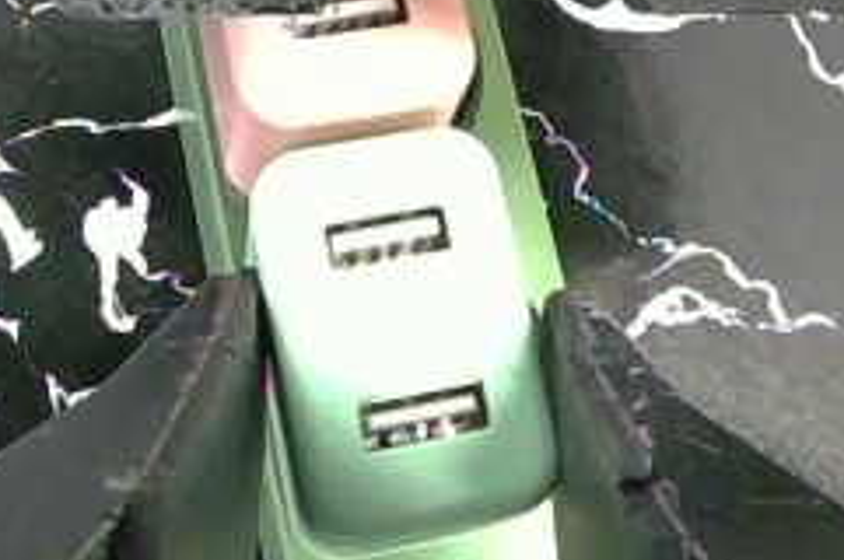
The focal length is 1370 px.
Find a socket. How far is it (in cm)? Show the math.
Pixel: (414, 418)
Endpoints: (367, 141), (438, 537)
Size in pixels = √((438 - 367)² + (537 - 141)²) = 402 px
Physical size ≈ 4.0 cm
Depth = focal length × physical size / size in pixels = 1370 × 4.0 / 402 = 13.6 cm
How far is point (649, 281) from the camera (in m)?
0.224
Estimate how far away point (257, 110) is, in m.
0.138
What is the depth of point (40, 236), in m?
0.206
